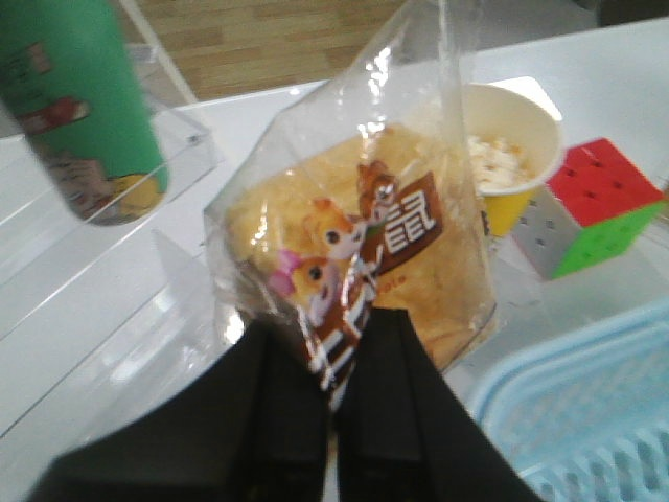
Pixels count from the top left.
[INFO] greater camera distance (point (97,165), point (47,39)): Point (97,165)
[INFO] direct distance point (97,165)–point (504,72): 59.1 centimeters
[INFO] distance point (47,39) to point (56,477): 21.7 centimeters
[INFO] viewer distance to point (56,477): 6.1 centimeters
